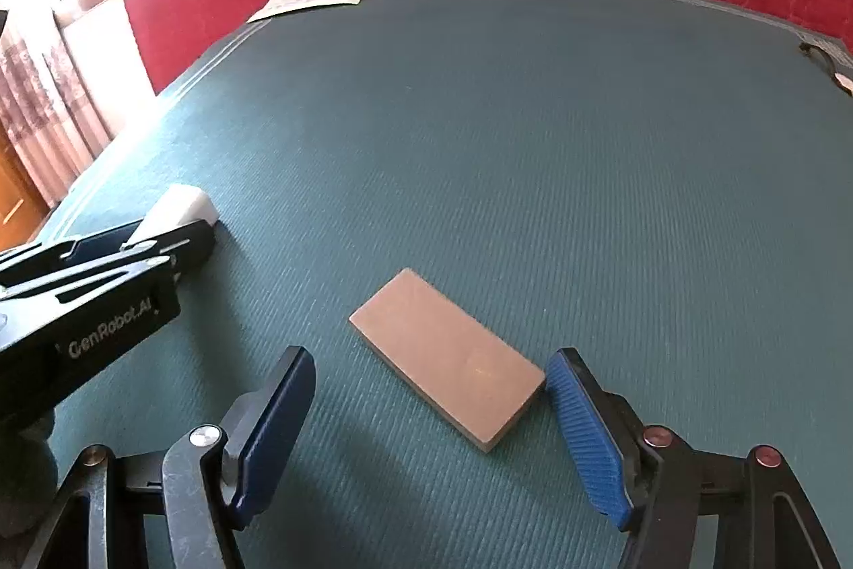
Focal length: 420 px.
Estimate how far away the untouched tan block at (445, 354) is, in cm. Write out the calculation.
Physical size ≈ 2.8 cm
Endpoints: (414, 391), (476, 320)
Apparent size = sqrt((476 - 414)^2 + (391 - 320)^2) = 94 px
Depth = focal length * physical size / apparent size = 420 * 2.8 / 94 = 12.5 cm
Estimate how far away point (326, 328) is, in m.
0.144
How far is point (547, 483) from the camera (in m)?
0.101
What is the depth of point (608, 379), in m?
0.118
